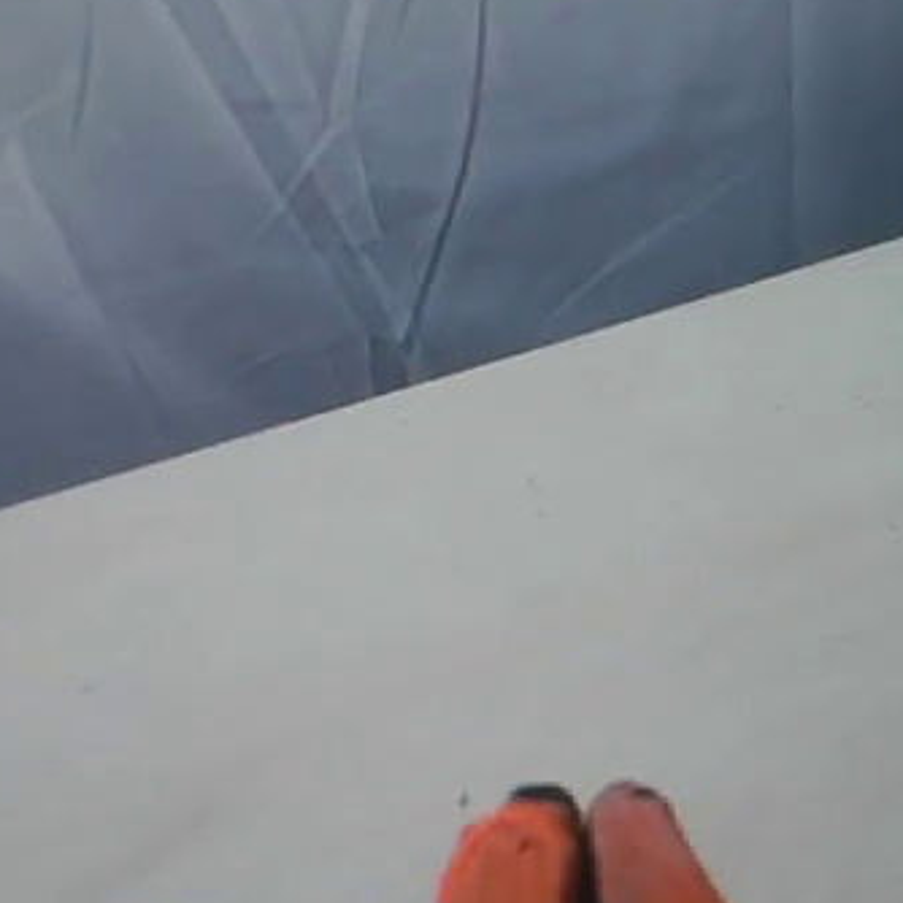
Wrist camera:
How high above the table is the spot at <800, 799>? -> 0.0cm
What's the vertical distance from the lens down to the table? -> 41.1cm
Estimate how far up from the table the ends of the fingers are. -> 30.3cm
